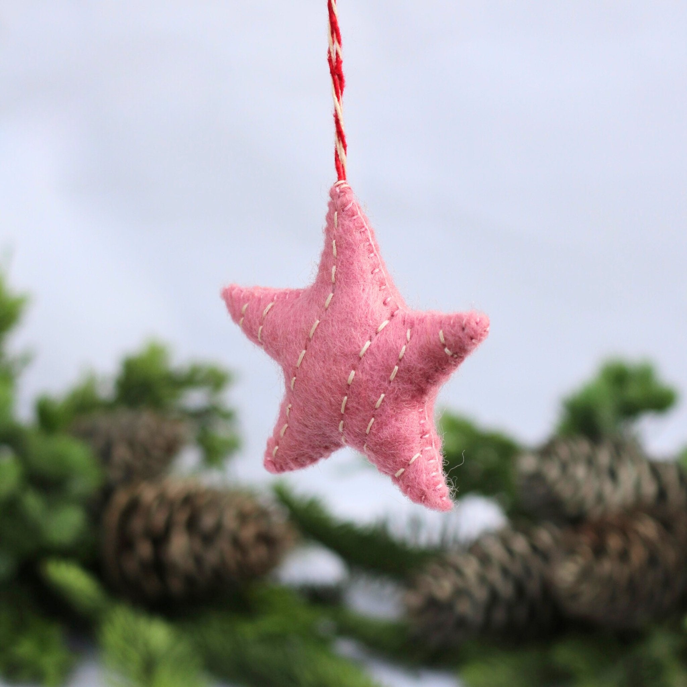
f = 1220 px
> Is the pine cone at (188,540) small enough across to fit a 6 centimeters opening? Answer yes or no.
Yes.
> What's your best estimate of how long the pine cone at (188,540) is in centimeters?
7
> I'd like to know the distance between the pine cone at (188,540) and the pink felt star ornament at (357,360). In centimeters, please.
19
